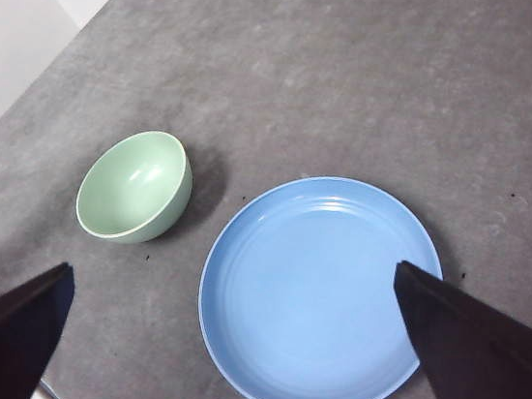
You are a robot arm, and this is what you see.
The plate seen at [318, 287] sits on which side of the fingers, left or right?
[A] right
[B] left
[A] right
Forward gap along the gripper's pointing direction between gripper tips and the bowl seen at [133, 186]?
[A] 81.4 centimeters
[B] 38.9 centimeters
[B] 38.9 centimeters
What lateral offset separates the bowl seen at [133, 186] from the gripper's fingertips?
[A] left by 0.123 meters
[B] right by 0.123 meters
[A] left by 0.123 meters
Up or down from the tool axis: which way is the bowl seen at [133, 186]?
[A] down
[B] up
[A] down
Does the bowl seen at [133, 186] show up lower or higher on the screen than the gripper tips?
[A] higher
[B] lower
[A] higher
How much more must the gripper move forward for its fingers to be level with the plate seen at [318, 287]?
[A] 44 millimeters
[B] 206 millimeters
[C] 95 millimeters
[B] 206 millimeters
